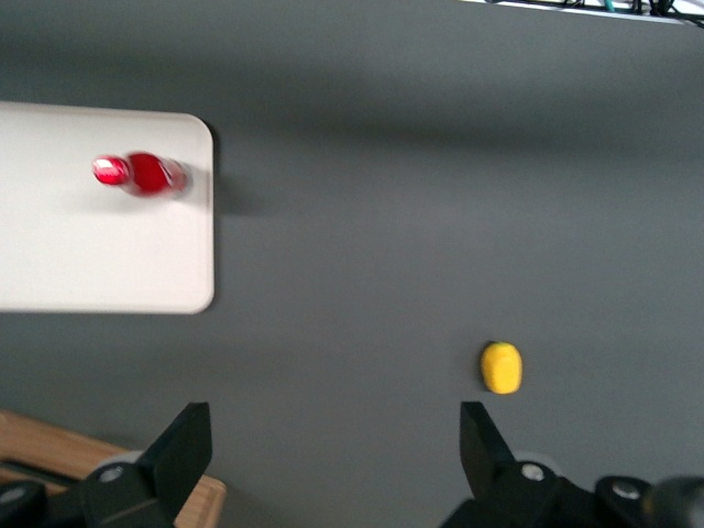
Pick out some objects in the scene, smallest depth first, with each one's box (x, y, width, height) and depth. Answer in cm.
- red bottle: [92, 152, 95, 43]; 42.0 cm
- brown wooden board: [0, 410, 227, 118]; 55.2 cm
- white tray: [0, 102, 213, 212]; 56.6 cm
- yellow oval object: [481, 342, 41, 53]; 61.8 cm

